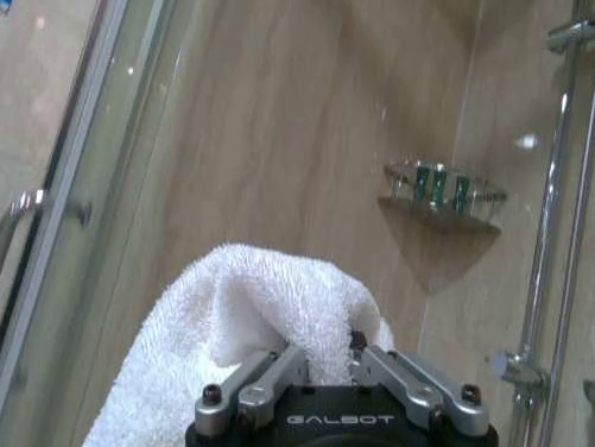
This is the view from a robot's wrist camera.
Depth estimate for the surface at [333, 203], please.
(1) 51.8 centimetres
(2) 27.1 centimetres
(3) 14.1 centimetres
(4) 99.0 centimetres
4

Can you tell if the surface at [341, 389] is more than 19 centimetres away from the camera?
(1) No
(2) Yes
1

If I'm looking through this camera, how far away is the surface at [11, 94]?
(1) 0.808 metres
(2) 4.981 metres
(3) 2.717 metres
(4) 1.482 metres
1

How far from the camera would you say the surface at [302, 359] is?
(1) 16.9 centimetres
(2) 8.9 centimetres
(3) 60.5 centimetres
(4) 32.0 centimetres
1

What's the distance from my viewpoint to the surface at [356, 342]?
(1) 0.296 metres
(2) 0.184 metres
2

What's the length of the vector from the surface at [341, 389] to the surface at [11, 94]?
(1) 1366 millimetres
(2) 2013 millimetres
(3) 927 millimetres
3

